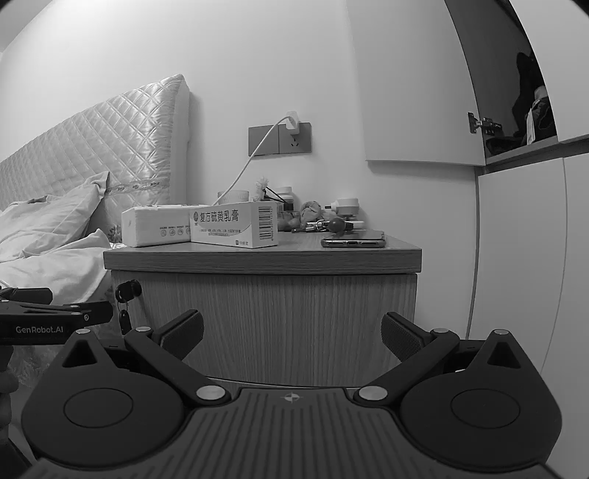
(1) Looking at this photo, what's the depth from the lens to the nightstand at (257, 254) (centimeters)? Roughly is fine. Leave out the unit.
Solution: 28
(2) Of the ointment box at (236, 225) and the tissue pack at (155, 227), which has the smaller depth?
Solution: ointment box
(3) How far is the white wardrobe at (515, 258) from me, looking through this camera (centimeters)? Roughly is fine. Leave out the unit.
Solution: 46
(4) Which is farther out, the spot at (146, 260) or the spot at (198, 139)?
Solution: spot at (198, 139)
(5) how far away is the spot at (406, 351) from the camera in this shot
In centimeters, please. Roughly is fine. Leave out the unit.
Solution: 10
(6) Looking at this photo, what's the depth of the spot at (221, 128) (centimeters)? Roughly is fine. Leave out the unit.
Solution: 72
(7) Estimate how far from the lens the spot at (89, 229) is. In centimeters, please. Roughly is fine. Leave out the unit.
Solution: 65
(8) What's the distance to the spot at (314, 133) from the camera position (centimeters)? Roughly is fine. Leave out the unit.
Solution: 69
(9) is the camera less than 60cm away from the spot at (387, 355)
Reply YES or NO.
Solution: YES
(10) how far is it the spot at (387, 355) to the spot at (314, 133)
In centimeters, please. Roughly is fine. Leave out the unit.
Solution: 59
